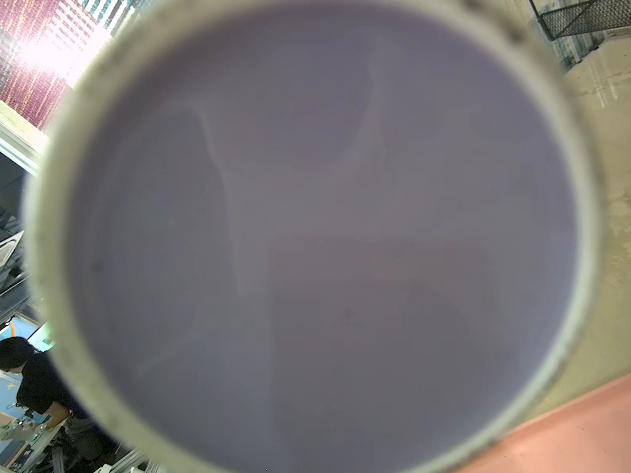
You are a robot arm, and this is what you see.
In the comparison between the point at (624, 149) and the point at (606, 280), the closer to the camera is the point at (606, 280).
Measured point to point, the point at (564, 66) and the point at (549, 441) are 67.5 cm apart.
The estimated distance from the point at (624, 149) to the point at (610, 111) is 8.9 cm.
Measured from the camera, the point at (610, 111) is 35.2 cm away.
